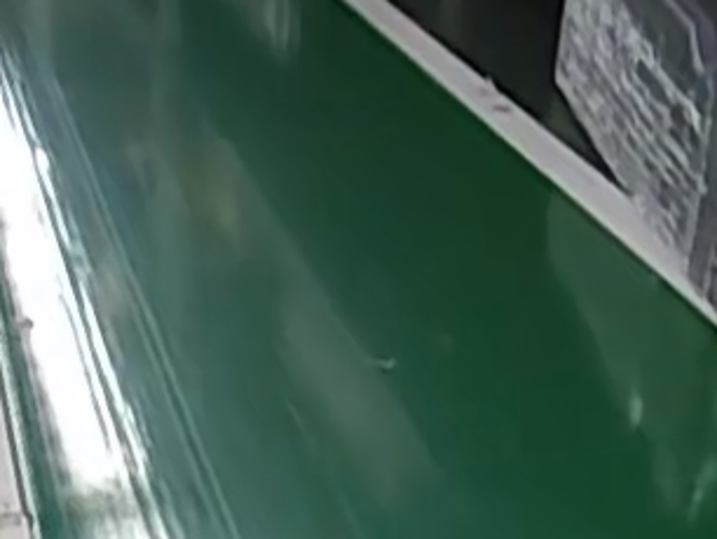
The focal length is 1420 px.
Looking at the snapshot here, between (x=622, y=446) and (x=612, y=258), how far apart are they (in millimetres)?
130

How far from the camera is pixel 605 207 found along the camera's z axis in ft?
3.252

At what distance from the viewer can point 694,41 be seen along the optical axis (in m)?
0.895

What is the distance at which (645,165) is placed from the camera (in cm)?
97.7

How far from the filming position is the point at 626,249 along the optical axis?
949mm

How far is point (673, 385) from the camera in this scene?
90.4 cm

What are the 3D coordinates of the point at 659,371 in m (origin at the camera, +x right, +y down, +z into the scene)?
(0.194, 0.066, 0.907)

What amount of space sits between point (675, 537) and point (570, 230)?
0.780ft

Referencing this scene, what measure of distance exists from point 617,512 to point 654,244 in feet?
0.629

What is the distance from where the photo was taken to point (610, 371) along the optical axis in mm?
921

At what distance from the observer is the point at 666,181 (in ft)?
3.065

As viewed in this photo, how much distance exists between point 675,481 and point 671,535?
4.4 centimetres

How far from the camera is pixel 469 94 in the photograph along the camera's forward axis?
1255mm

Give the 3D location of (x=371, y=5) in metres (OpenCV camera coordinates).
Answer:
(0.014, -0.277, 1.523)

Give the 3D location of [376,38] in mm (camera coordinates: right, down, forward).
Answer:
(20, -246, 1541)

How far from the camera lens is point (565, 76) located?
3.948 feet
